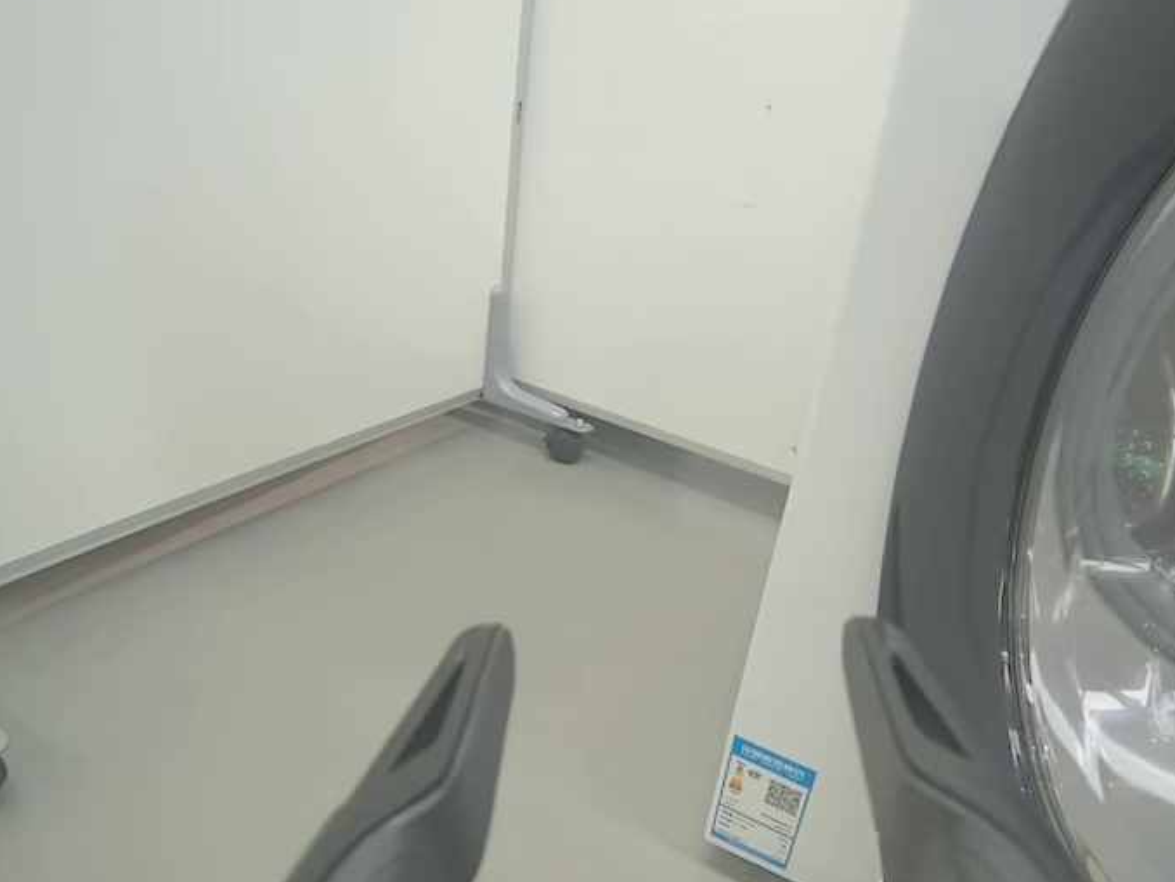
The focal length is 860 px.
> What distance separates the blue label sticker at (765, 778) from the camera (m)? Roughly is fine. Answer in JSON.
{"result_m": 0.59}
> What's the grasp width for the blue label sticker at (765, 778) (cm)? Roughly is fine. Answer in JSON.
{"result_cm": 6}
